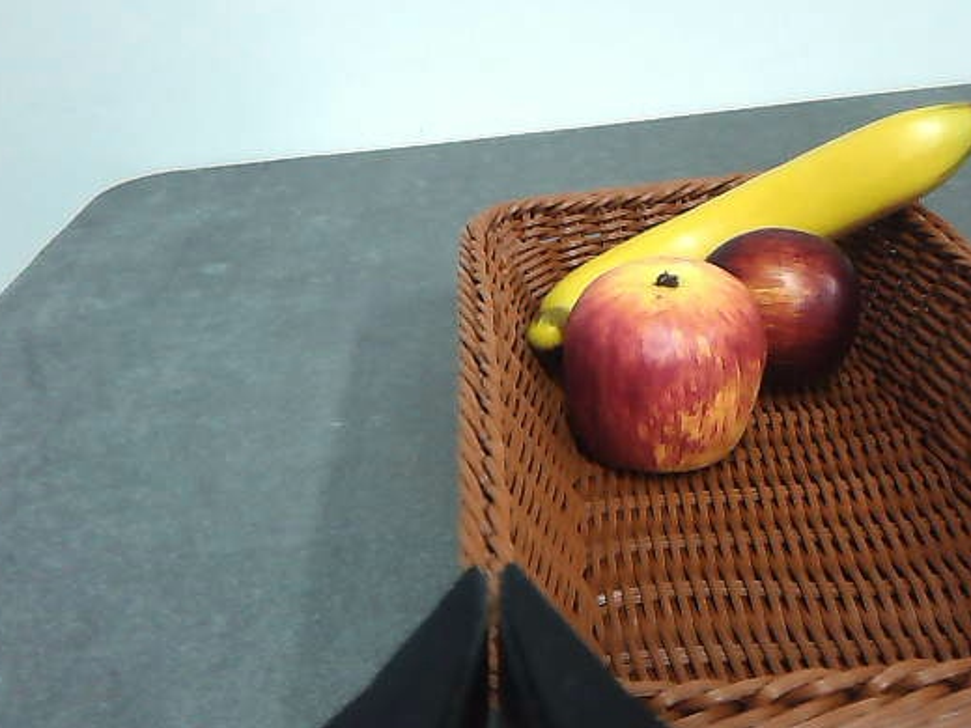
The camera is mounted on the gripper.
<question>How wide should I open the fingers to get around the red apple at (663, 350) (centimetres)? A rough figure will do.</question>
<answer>7 cm.</answer>
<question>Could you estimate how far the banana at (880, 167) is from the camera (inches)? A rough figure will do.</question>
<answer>13 in.</answer>
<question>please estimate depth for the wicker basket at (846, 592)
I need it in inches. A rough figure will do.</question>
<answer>10 in.</answer>
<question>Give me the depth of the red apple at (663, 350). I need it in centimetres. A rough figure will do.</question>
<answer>27 cm.</answer>
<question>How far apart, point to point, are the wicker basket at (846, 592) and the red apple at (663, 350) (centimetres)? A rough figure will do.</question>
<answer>9 cm.</answer>
